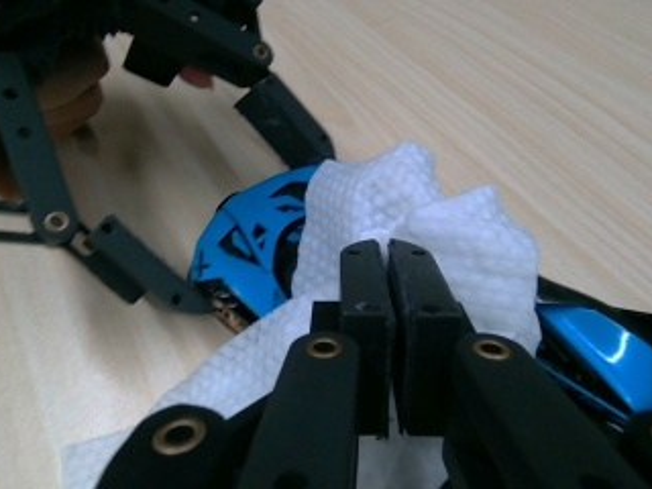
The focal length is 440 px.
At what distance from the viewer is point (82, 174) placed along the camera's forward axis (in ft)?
0.630

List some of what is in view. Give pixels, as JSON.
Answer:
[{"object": "white wet wipe", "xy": [416, 219]}]

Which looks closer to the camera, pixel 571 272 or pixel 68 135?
pixel 571 272

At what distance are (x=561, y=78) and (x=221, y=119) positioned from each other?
0.177m

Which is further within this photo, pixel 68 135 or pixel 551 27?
pixel 551 27

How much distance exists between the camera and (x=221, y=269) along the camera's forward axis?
0.142 metres

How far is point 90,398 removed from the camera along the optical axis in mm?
135

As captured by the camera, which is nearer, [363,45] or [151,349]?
[151,349]

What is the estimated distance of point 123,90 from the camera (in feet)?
0.742

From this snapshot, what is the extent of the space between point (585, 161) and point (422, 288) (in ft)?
0.516

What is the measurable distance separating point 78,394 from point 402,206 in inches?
4.43

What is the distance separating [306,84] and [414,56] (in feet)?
0.210

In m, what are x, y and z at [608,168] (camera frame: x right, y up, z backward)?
(0.124, 0.034, -0.190)

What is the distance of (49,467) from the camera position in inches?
4.89

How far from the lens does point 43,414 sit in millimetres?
133

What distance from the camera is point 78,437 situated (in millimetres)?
129

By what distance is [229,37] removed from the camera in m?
0.148

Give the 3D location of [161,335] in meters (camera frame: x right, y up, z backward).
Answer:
(-0.054, -0.030, -0.148)
